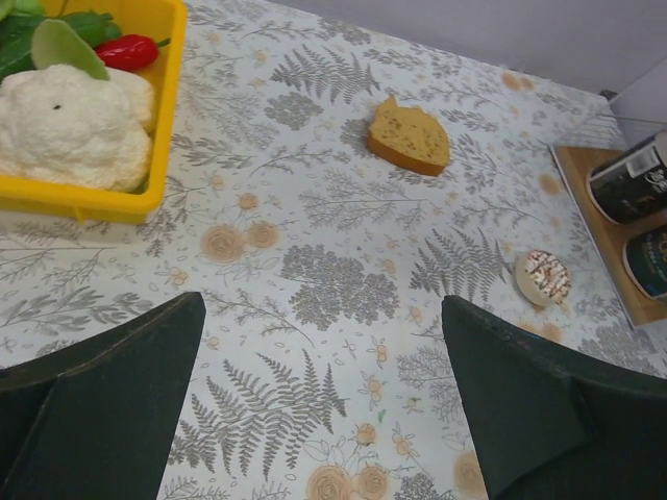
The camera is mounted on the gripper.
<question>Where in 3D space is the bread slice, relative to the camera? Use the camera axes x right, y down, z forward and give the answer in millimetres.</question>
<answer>(101, -146, 505)</answer>
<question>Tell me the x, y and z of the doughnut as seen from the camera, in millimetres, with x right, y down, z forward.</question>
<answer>(260, 27, 484)</answer>
